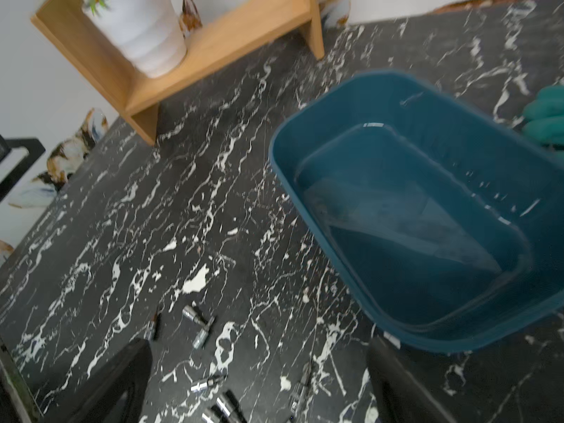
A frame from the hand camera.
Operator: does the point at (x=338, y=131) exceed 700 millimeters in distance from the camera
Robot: no
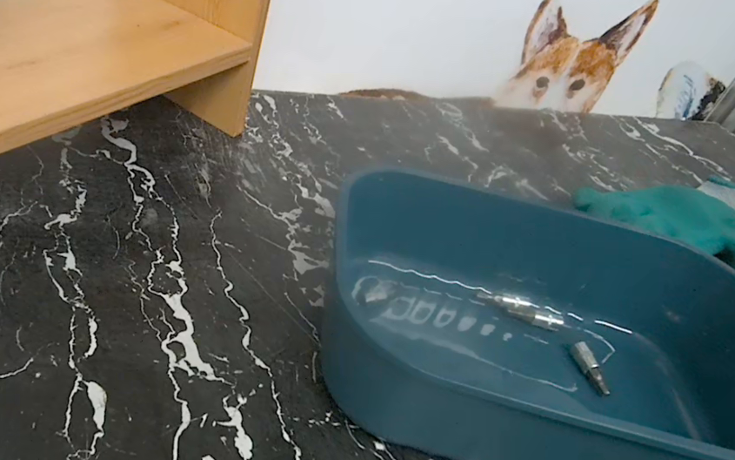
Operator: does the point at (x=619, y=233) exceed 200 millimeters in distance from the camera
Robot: yes
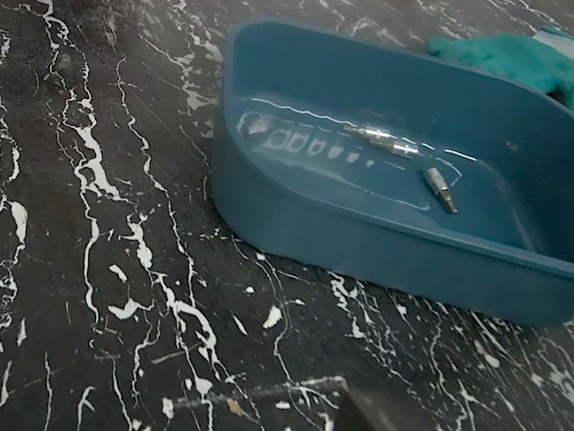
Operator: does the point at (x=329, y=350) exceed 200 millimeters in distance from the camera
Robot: yes
